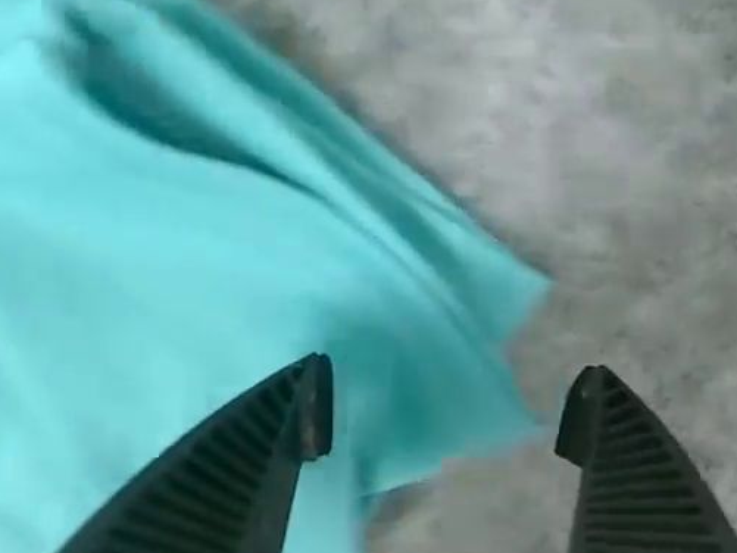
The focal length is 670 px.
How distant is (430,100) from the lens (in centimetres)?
12.7

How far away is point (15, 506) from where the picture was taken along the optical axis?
145 mm

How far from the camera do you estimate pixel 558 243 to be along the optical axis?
0.459 ft

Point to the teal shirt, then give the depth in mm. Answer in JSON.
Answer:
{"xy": [122, 255], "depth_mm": 133}

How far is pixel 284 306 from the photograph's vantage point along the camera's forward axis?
0.138 metres

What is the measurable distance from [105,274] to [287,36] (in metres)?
0.059

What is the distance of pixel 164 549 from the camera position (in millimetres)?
83

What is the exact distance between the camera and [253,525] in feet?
0.298

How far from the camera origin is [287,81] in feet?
0.401

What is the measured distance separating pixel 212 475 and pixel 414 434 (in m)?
0.061

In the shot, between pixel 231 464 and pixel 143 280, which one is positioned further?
pixel 143 280

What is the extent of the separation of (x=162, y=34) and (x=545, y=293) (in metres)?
0.091

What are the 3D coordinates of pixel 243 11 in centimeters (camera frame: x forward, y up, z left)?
(11.9, 4.7, 2.2)

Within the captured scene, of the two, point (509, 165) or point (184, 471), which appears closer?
point (184, 471)

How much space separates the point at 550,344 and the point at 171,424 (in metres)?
0.083

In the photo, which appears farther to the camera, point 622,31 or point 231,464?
point 622,31

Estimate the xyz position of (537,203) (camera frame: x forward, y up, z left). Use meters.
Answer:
(0.137, 0.015, -0.035)

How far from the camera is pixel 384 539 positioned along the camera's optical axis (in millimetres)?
158
